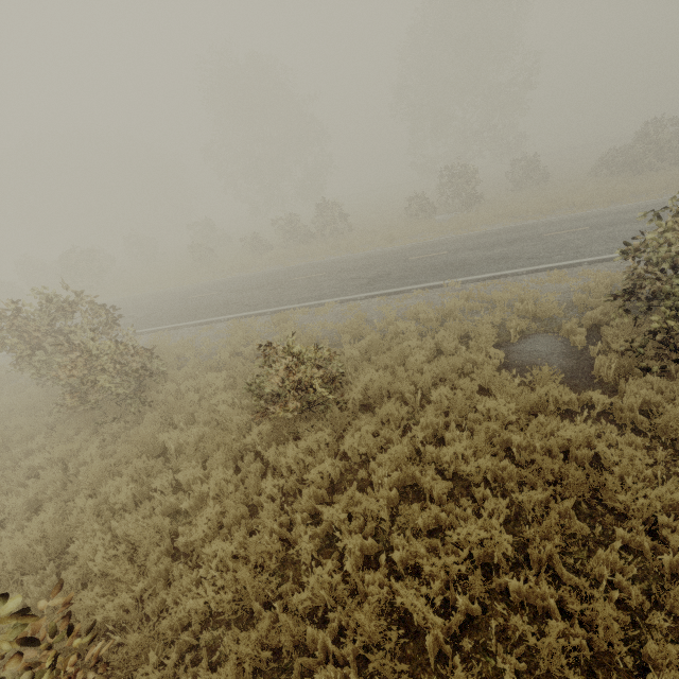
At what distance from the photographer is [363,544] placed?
4625mm

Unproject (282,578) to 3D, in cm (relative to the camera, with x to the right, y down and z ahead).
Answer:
(-79, 331, 470)

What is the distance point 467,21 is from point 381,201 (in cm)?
1659

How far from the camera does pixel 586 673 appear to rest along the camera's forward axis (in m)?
3.31

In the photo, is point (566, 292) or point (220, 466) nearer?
point (220, 466)

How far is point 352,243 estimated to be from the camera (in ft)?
73.3

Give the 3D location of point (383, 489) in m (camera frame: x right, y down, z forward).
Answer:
(0.66, 2.25, 5.10)

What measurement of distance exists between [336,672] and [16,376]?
16.2 m

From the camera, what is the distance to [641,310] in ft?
23.5

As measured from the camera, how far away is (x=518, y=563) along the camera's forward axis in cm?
427

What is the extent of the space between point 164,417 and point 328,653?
6814 mm

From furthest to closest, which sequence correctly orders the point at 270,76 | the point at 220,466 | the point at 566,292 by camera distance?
the point at 270,76 → the point at 566,292 → the point at 220,466

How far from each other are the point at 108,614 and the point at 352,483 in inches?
149

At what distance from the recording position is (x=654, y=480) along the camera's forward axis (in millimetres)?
4656

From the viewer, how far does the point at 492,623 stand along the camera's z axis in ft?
11.6

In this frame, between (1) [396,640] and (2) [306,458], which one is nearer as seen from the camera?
(1) [396,640]

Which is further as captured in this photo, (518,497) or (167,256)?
(167,256)

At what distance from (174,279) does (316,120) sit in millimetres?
26663

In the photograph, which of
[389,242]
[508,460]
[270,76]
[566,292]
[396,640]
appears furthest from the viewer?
[270,76]
